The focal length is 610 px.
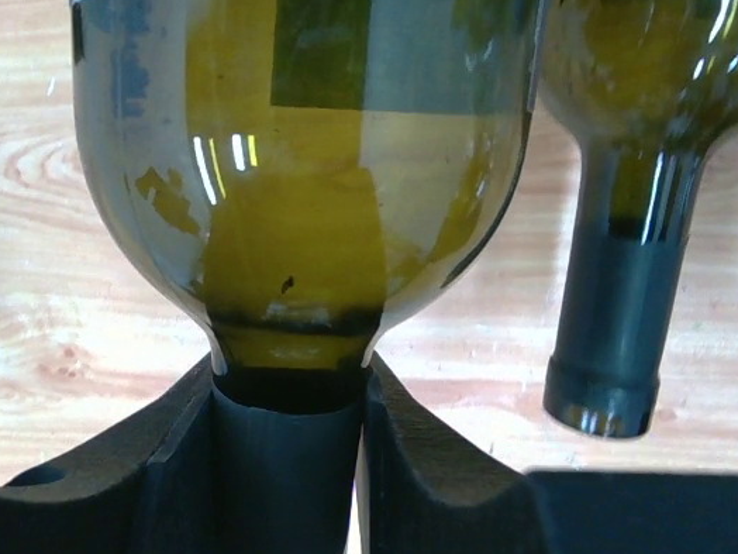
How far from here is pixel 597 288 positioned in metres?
0.17

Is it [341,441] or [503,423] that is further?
[503,423]

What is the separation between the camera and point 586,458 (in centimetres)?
26.7

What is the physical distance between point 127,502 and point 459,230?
6.3cm

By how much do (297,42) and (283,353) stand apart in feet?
0.17

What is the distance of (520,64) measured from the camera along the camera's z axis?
9.8cm

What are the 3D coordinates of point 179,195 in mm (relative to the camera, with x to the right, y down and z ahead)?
(-29, -13, 91)

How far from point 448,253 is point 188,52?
5.1 cm

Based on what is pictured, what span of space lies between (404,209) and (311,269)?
0.055 ft

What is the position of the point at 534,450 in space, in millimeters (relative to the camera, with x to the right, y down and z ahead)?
(72, 76, 270)

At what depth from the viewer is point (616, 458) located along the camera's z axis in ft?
0.87

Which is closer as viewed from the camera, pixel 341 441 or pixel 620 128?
pixel 341 441

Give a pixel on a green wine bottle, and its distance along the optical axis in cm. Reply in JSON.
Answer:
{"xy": [303, 164], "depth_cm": 8.7}

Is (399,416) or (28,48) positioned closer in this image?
(399,416)

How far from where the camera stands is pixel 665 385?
257 mm

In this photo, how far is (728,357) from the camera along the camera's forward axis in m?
0.25

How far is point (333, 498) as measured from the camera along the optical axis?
0.374 feet

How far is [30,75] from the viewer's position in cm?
26.9
